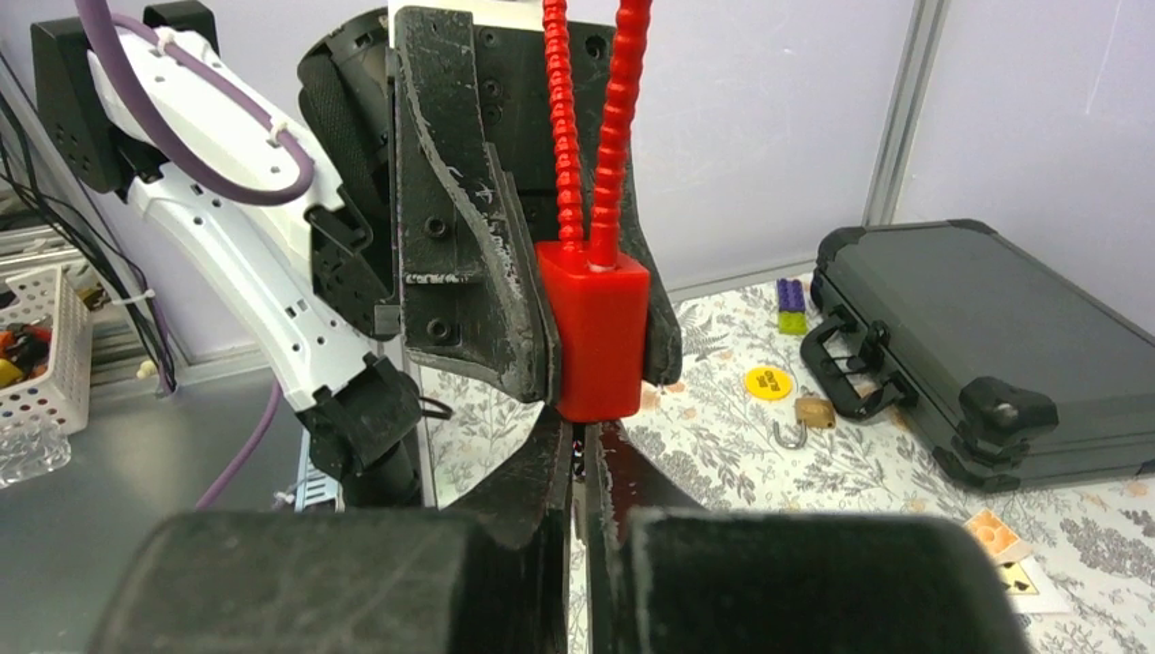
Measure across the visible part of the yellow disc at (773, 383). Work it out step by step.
True size: about 5.0 cm
Opposite edges: (745, 383), (792, 383)
Size in the image = 792 - 745 = 47 px
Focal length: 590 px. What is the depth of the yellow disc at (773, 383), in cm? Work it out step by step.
Depth = focal length * true size / size in the image = 590 * 5.0 / 47 = 62.8 cm
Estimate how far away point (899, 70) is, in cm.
80.0
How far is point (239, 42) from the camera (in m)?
0.578
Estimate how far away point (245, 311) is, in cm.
42.3
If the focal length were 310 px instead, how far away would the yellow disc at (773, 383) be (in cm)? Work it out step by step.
Depth = focal length * true size / size in the image = 310 * 5.0 / 47 = 33.0 cm
